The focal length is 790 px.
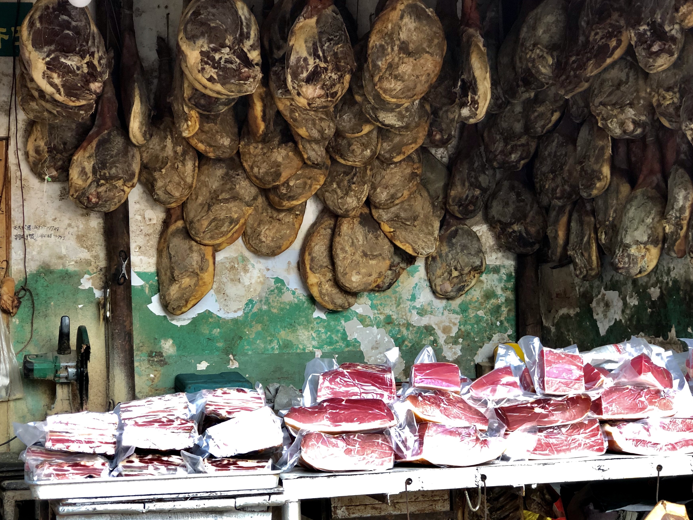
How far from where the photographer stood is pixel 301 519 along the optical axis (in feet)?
11.4

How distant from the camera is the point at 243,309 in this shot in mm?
4916

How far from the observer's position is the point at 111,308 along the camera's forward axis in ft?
15.0

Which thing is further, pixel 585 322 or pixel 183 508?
pixel 585 322

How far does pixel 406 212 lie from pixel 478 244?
0.56 meters

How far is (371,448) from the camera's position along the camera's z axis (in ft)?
8.94

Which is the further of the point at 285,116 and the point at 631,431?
the point at 285,116

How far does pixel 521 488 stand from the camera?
3.18m

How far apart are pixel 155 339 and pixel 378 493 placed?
2420 millimetres

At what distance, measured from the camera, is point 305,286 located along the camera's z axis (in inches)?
198

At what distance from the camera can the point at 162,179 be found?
14.9 feet

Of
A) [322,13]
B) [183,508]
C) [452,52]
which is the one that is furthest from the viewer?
[452,52]

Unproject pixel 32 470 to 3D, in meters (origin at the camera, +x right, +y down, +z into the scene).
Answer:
(-1.00, 0.67, 2.50)

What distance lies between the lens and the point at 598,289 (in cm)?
483

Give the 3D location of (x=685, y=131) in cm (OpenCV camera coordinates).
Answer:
(147, -56, 347)

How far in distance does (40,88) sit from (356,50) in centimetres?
168

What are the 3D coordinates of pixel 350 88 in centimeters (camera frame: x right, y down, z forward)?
(2, -94, 433)

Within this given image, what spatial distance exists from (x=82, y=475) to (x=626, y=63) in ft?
10.1

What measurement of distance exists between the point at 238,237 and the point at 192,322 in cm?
60

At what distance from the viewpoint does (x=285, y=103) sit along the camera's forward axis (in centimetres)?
418

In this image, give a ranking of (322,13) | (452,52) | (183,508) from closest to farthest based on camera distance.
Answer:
1. (183,508)
2. (322,13)
3. (452,52)

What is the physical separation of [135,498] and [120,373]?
2.24 m

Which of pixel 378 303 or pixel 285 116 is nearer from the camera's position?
pixel 285 116
